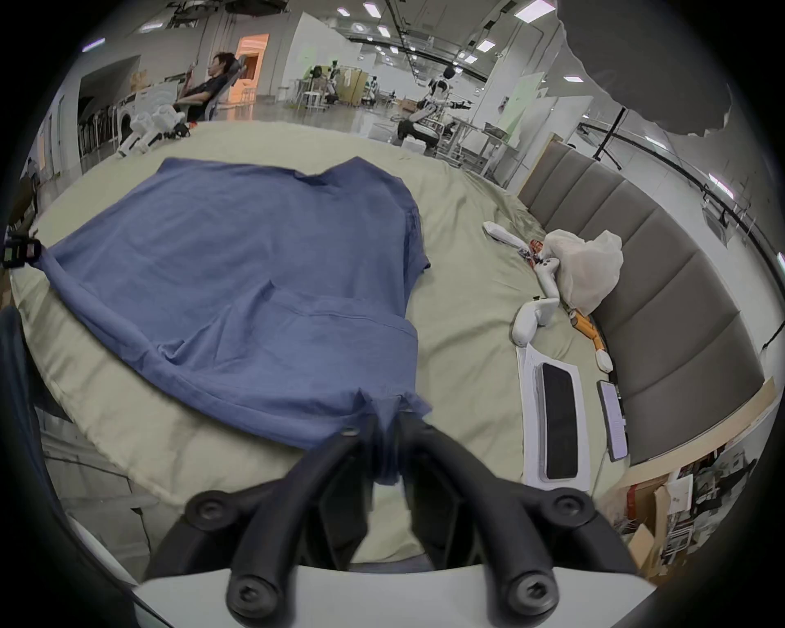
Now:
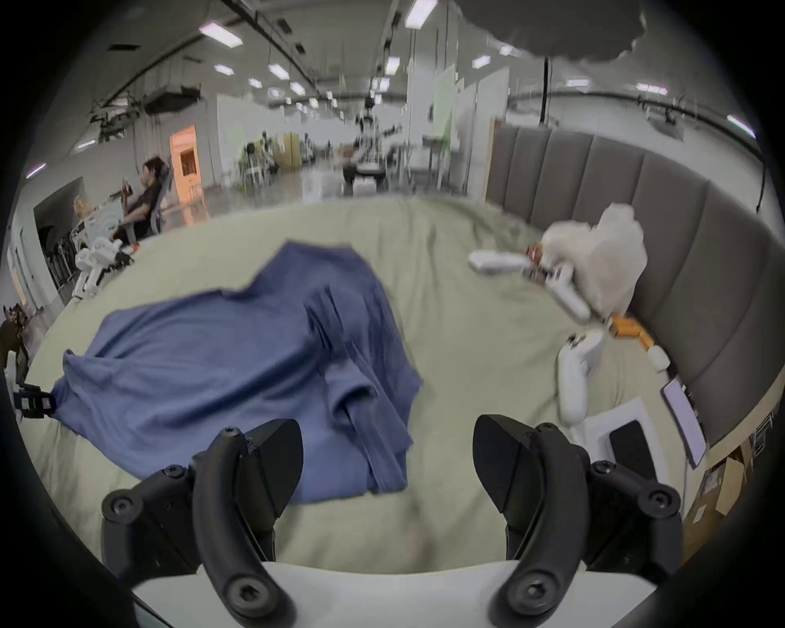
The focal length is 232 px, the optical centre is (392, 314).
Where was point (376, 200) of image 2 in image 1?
[425, 158]
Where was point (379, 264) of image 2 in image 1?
[417, 200]
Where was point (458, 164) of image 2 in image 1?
[509, 161]
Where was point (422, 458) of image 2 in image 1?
[416, 306]
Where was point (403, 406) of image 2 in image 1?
[411, 277]
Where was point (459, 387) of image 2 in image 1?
[450, 283]
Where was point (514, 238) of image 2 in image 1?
[525, 230]
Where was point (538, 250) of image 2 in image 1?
[539, 245]
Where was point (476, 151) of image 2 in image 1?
[529, 156]
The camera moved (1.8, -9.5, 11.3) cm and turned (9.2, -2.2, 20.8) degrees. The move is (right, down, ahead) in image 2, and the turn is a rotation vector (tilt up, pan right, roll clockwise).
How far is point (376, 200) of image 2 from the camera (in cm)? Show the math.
Match in image 1: (425, 158)
Lens distortion: too large to triangulate
Estimated depth ≈ 75.3 cm
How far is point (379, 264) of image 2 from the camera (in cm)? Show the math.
Match in image 1: (417, 200)
Lens distortion: too large to triangulate
Estimated depth ≈ 39.6 cm
